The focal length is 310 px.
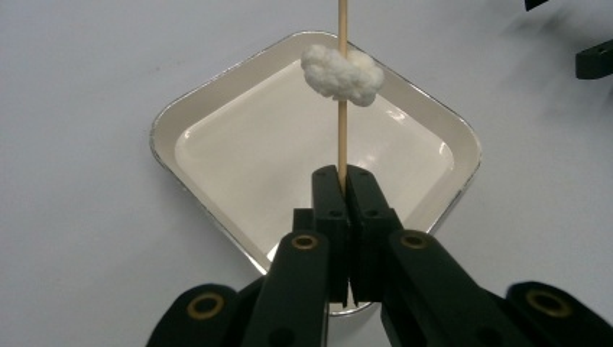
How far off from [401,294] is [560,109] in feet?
0.838

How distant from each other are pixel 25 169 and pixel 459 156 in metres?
0.249

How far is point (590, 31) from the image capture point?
0.296 meters

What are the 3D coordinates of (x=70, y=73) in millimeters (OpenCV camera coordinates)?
(-157, -67, 207)

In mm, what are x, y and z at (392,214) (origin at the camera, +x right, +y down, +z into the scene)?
(22, 10, 80)

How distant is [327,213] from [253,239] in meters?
0.088

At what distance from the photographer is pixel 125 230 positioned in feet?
0.516

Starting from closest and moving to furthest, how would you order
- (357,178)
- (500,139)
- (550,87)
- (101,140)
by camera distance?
(357,178) < (101,140) < (500,139) < (550,87)

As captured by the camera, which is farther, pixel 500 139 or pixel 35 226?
pixel 500 139

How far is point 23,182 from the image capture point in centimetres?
16.5

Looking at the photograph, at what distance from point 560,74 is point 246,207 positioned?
0.278 meters

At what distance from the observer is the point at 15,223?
0.154m

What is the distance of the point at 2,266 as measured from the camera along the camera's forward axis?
144 millimetres

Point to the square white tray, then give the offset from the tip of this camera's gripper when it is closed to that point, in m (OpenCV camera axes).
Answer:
(174,109), offset (-0.085, -0.044, 0.064)

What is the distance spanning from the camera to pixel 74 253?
0.490ft

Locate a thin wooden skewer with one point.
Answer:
(343,129)

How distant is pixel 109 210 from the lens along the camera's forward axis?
0.162 metres

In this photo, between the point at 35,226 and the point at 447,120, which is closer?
the point at 35,226

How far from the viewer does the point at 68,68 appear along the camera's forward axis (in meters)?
0.208
